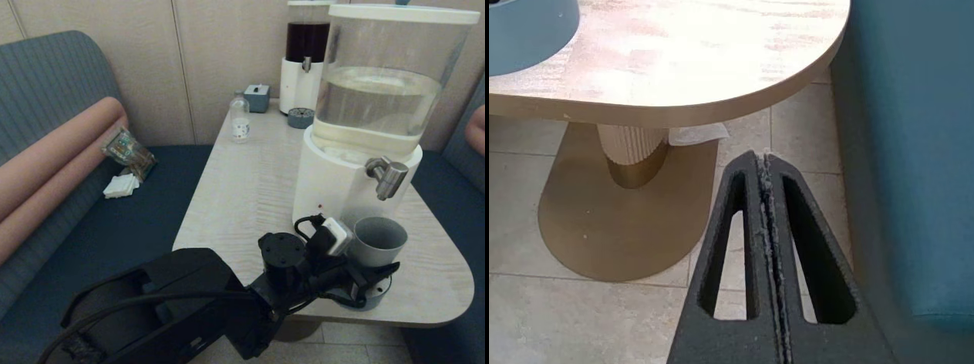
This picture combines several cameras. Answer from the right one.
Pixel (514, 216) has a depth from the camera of 43 inches.
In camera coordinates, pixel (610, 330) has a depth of 37 inches.
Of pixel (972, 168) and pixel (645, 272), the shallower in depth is pixel (972, 168).
